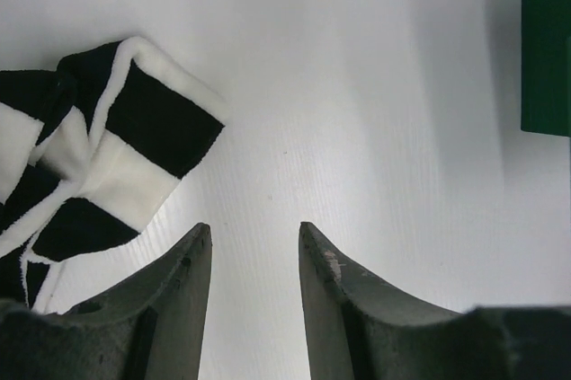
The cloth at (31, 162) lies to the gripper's left.
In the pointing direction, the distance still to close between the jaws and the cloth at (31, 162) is 8.1 cm.
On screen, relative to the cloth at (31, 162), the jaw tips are lower.
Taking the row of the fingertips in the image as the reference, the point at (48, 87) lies above it.
